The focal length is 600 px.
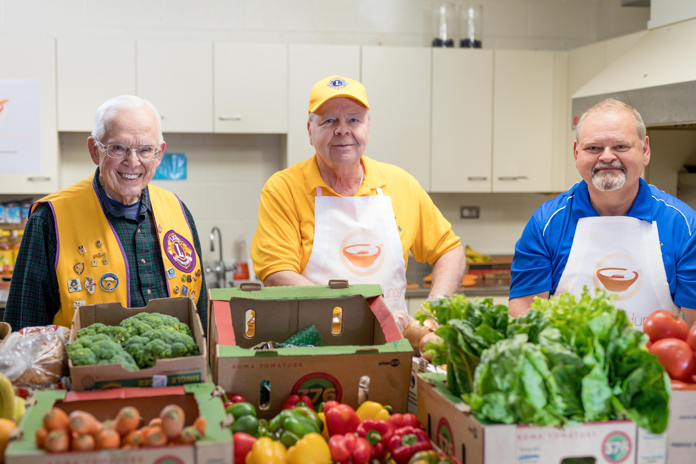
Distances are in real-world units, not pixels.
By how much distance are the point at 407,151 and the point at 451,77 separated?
504 millimetres

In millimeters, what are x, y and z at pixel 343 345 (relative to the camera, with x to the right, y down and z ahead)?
(-10, 287, 1535)

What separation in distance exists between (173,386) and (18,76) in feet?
8.72

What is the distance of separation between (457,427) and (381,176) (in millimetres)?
1142

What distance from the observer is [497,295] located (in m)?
3.38

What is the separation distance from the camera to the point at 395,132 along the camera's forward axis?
11.5ft

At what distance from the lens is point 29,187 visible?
3174mm

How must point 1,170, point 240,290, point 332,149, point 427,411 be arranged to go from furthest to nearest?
point 1,170 → point 332,149 → point 240,290 → point 427,411

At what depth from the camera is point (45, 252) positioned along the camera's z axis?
165 centimetres

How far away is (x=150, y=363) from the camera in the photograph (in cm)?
114

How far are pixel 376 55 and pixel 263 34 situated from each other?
2.27 feet

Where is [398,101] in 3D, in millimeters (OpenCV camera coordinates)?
(289, -749, 3477)

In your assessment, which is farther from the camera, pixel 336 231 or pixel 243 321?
pixel 336 231

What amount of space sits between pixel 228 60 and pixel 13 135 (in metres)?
1.17

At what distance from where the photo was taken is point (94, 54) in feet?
10.3

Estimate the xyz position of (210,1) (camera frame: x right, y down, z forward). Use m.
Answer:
(-0.79, -1.33, 3.50)

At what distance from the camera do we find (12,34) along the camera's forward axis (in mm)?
3291

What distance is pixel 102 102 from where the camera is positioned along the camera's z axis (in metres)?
3.16

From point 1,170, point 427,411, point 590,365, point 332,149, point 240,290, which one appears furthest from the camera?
point 1,170

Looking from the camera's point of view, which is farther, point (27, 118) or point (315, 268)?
point (27, 118)

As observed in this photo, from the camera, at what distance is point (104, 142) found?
1.67m

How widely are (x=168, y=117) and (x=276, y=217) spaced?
5.40 ft

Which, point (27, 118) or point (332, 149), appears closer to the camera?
point (332, 149)
